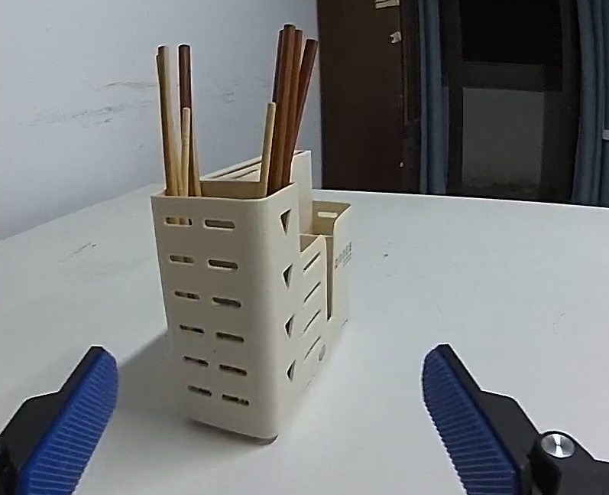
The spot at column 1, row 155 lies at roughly 797 millimetres from the camera.
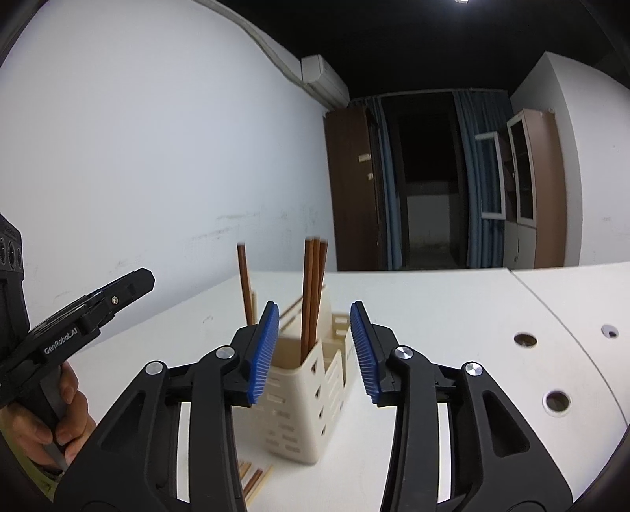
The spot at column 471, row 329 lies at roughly 439 millimetres from the camera.
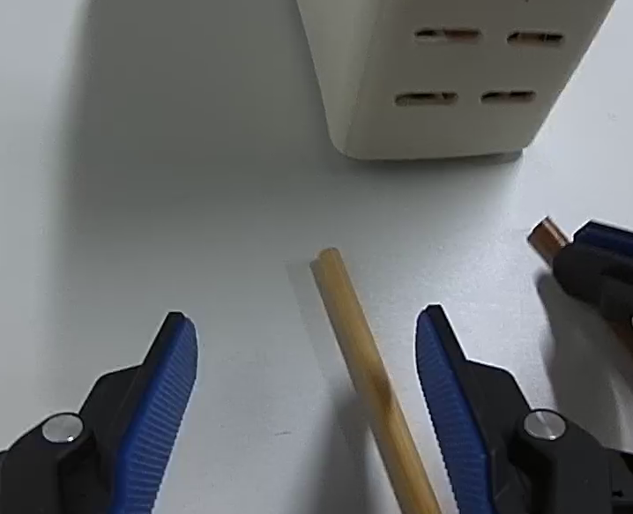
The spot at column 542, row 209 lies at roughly 177 millimetres from the camera.
